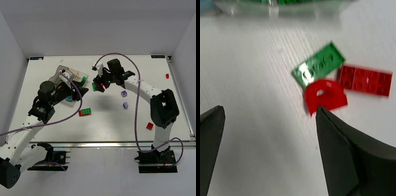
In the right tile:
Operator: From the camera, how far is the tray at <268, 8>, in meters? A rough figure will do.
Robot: 0.25 m
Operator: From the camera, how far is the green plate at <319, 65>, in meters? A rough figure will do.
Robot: 0.27 m
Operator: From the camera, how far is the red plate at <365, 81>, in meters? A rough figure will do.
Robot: 0.26 m
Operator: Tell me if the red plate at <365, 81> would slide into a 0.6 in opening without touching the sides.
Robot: No
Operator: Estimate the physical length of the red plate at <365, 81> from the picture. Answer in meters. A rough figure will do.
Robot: 0.07 m
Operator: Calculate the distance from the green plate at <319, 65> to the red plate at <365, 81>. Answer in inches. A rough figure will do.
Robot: 2 in
